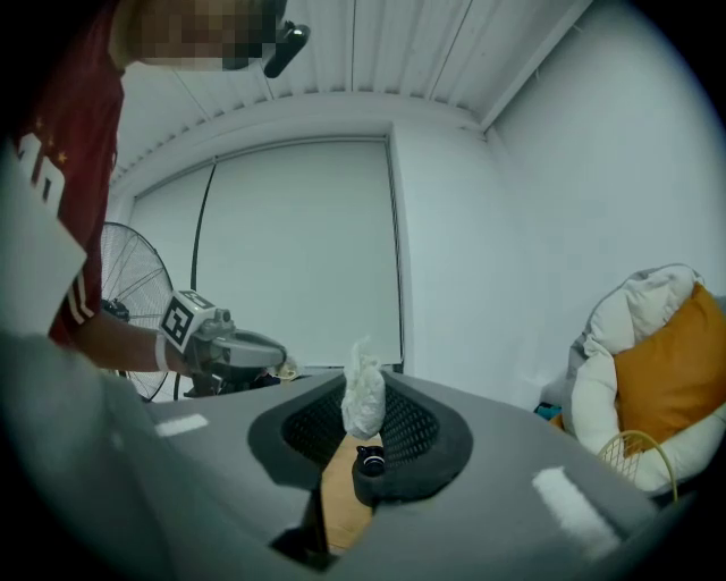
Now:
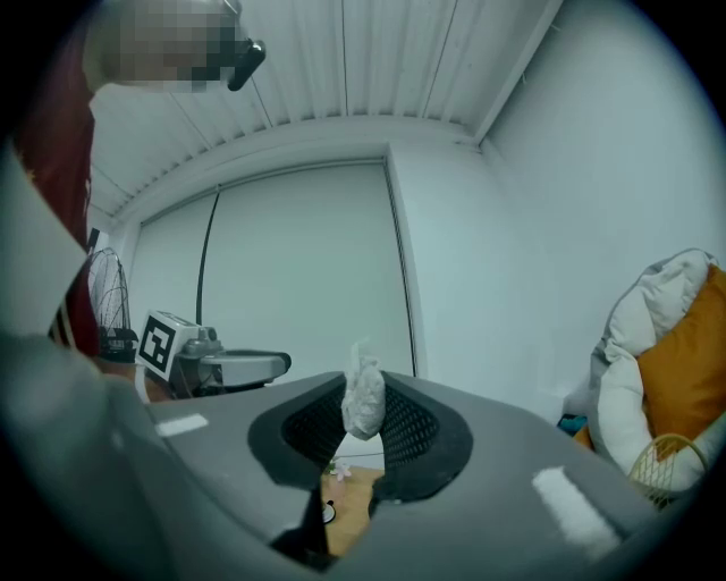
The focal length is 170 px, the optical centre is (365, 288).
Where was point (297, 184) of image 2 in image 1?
[296, 159]
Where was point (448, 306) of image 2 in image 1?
[438, 290]
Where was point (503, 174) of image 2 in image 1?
[505, 165]
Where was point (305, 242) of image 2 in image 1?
[302, 218]
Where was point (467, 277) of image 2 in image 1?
[459, 263]
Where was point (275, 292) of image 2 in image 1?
[270, 267]
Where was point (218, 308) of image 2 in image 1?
[213, 282]
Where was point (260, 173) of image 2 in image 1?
[258, 146]
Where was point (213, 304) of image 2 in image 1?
[208, 278]
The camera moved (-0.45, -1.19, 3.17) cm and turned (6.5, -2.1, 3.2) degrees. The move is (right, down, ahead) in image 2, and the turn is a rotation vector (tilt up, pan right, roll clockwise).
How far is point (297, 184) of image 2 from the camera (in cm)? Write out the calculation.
Match in image 1: (296, 159)
Lens distortion: too large to triangulate
Estimated depth ≈ 132.3 cm
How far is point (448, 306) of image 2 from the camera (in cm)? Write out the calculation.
Match in image 1: (438, 290)
Lens distortion: small
With the camera's turn undone = (438, 290) rotated by (-6.5, 2.1, -3.2) degrees = (447, 305)
Shift in x = 447 - 448 = -1 px, too small to triangulate
Estimated depth ≈ 96.0 cm
